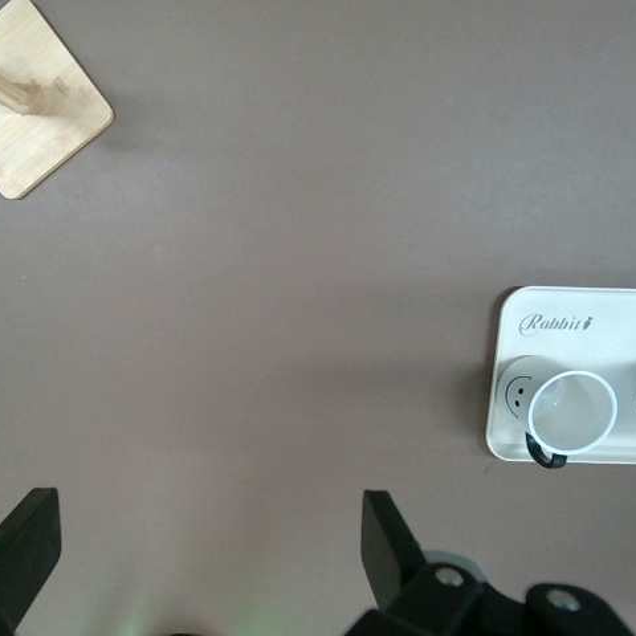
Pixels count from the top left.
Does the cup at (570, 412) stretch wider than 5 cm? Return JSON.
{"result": true}

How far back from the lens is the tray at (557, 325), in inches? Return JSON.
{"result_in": 24.3}

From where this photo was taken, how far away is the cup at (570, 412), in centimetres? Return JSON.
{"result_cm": 60.1}

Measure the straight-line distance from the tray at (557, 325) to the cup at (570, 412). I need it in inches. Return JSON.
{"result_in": 4.1}

